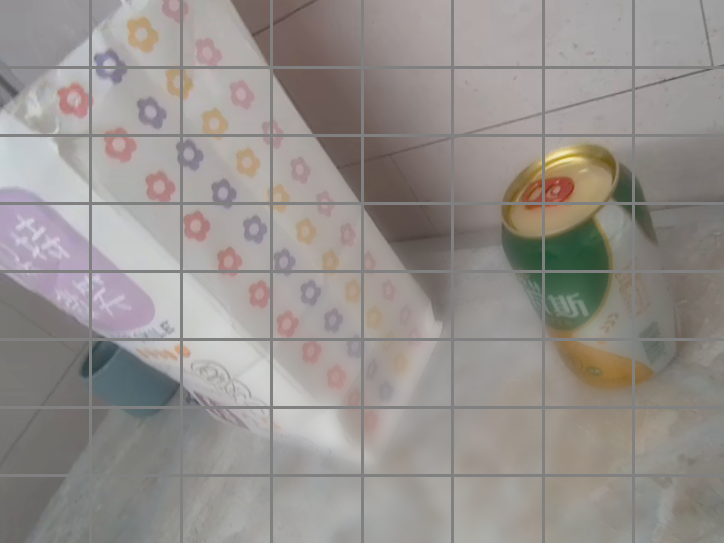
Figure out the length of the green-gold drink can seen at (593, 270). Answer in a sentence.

The span of the green-gold drink can seen at (593, 270) along its longest direction is 0.122 metres.

